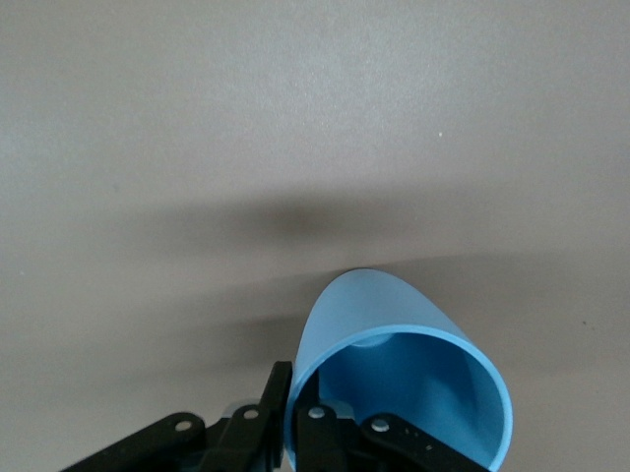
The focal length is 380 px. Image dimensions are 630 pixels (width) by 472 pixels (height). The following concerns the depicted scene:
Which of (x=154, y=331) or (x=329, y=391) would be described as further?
(x=154, y=331)

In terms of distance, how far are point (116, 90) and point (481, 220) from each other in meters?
0.214

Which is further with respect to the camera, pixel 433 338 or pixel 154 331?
pixel 154 331

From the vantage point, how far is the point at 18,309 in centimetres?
23.3

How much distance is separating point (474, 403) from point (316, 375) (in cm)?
7.4

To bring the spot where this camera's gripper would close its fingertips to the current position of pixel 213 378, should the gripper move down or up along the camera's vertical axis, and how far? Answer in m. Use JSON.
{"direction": "down", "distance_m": 0.026}

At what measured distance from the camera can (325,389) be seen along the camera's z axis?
0.193 m

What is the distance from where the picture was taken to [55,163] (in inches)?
8.36

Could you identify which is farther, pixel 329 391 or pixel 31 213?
pixel 31 213

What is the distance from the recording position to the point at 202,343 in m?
0.238

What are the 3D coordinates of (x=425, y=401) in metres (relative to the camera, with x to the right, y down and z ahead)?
(0.055, 0.082, 0.192)

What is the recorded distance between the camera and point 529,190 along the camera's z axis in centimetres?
21.4

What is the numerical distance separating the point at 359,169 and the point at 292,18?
8.5cm

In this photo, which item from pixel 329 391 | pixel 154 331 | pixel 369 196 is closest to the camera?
pixel 329 391

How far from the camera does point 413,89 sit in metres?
0.202

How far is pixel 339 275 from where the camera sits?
0.743 feet

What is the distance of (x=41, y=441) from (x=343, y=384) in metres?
0.214

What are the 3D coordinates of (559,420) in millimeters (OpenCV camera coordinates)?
(159, 119, 249)

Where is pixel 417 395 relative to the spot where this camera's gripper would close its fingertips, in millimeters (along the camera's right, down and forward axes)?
(62, 19, 34)

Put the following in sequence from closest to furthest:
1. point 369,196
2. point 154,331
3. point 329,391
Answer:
point 329,391 < point 369,196 < point 154,331

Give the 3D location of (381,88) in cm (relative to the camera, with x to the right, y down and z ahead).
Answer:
(3.4, -8.1, 20.2)

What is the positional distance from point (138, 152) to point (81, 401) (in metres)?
0.169

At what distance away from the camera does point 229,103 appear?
0.671 ft

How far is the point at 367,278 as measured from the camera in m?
0.206

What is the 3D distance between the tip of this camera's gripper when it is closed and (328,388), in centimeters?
3.8

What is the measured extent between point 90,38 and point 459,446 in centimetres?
26.6

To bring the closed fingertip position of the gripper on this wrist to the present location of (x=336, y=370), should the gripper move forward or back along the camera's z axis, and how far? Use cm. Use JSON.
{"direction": "forward", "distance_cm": 5.2}
